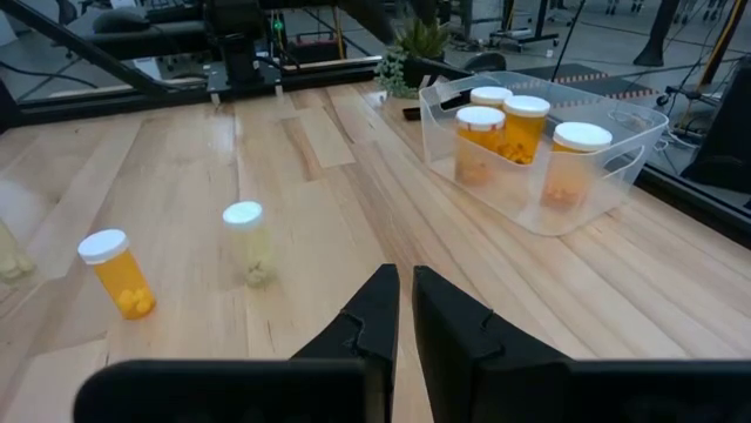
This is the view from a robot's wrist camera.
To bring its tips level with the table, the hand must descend 13.4 centimeters.
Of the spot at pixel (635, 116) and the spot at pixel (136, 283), the spot at pixel (635, 116) is higher.
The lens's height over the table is 21.2 centimeters.
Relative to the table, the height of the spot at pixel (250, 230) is 5.3 centimeters.
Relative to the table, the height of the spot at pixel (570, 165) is 6.6 centimeters.
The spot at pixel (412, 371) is 0.0 centimeters above the table.
